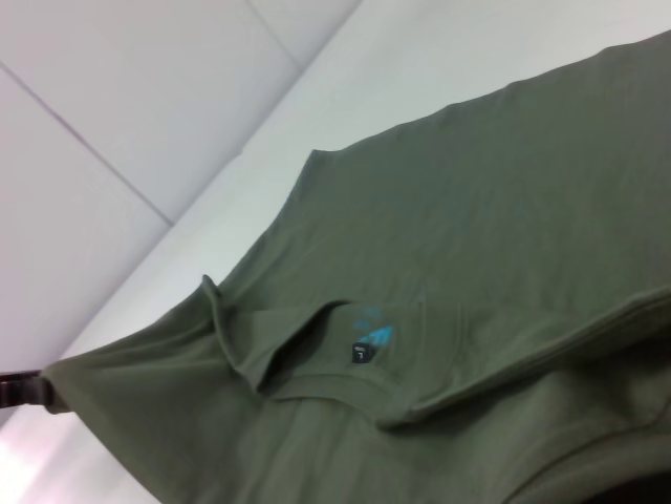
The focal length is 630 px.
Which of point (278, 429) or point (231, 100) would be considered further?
point (231, 100)

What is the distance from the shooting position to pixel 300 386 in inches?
17.41

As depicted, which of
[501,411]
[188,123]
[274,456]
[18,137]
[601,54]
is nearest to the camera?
[501,411]

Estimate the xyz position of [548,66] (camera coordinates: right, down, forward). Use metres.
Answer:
(0.176, -0.159, 0.544)

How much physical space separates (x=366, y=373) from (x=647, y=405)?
176 millimetres

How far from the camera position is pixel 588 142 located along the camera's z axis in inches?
16.69

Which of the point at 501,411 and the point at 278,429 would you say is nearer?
the point at 501,411

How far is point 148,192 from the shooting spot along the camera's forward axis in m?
0.997

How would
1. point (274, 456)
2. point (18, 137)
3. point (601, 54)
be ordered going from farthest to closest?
1. point (18, 137)
2. point (601, 54)
3. point (274, 456)

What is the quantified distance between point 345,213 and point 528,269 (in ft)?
0.826

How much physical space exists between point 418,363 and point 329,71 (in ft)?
2.438

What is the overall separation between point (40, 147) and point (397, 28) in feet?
1.769

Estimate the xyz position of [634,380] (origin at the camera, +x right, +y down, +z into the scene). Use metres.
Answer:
(0.129, 0.056, 0.283)

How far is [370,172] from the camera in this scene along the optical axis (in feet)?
2.057

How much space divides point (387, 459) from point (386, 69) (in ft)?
1.985

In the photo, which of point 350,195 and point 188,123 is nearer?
point 350,195

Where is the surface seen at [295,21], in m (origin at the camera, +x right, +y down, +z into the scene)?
(-0.083, -0.417, 1.146)

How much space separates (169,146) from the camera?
1014 millimetres

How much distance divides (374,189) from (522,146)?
6.26 inches

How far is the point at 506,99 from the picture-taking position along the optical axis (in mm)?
546

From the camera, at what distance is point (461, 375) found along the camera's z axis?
35.1cm

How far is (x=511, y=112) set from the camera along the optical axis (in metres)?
0.524

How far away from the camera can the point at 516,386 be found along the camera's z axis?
32.1 centimetres
